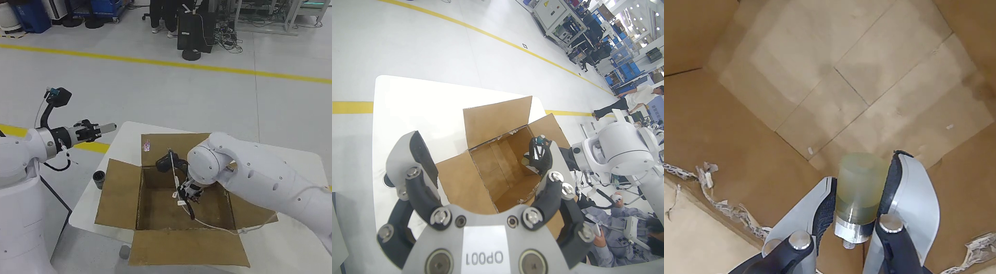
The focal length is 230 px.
Q1. Which of these two is further from the camera: point x=965, y=235, point x=833, y=34? Tell me briefly.
A1. Point x=833, y=34 sits farther back.

Q2. Which is the far one, point x=928, y=207 or point x=752, y=72? Tell me briefly.
A2. Point x=752, y=72.

Q3. Determine whether point x=794, y=242 is positioned farther from the camera than point x=957, y=156. Return a boolean.
A3. false

Q4. How much distance separates the camera from point x=968, y=158? Tell me briefly.
A4. 10.3 in, roughly.

